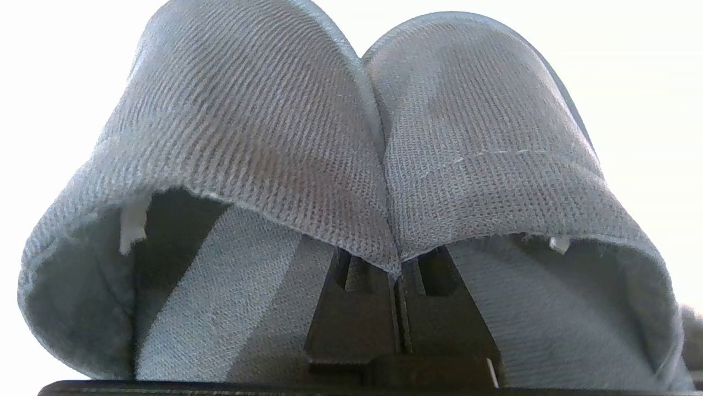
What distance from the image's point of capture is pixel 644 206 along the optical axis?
0.472m

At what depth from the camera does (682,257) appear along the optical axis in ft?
1.618
